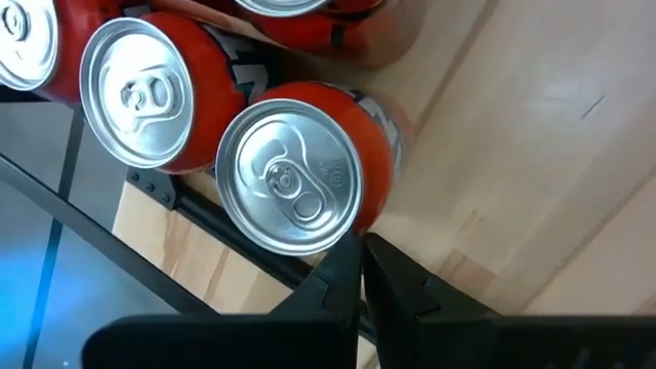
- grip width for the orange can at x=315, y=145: 6 cm.
